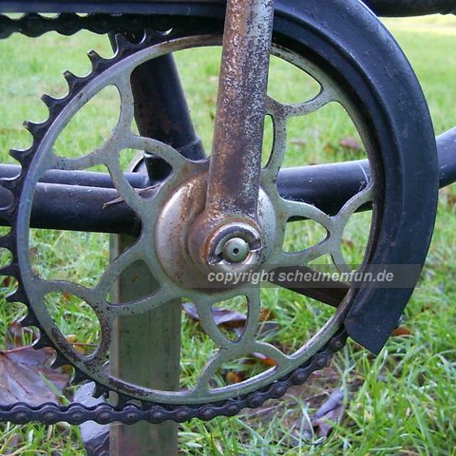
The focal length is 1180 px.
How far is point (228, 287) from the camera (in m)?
0.535
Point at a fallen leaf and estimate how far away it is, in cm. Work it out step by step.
Position in the image: (329, 414)
Edges: (316, 435), (342, 389)
Size in pixels = sqrt((342 - 316)^2 + (435 - 389)^2) = 53 px
Physical size: about 3.1 cm
Distance = focal length * physical size / size in pixels = 1180 * 3.1 / 53 = 69.0 cm
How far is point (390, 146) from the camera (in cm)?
53.6
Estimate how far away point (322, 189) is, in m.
0.590
